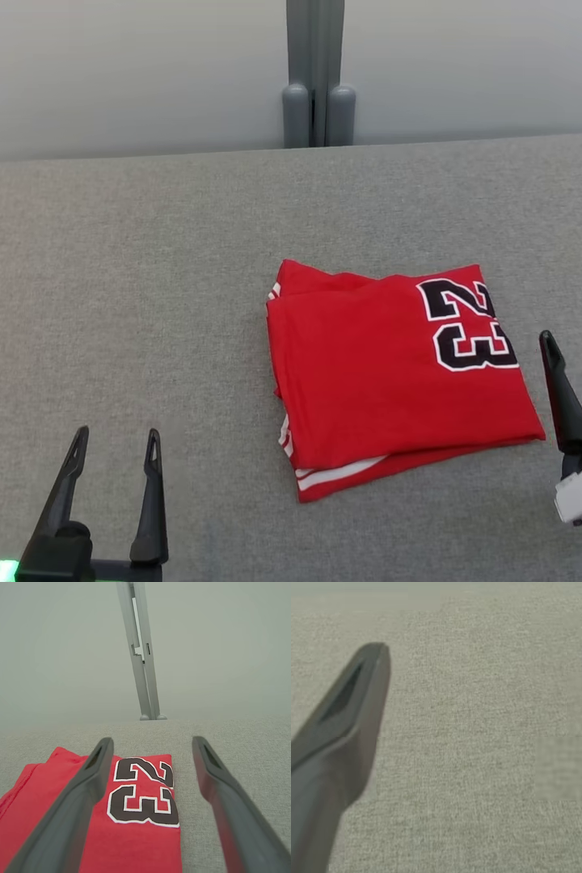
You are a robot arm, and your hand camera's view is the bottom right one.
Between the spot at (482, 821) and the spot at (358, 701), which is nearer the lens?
The spot at (358, 701)
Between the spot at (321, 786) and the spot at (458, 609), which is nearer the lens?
The spot at (321, 786)
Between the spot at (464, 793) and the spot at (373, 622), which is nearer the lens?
The spot at (464, 793)
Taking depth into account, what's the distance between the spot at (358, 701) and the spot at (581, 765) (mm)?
201 mm
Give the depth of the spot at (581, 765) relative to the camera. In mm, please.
266 mm
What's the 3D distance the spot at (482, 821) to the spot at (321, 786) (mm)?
182 mm
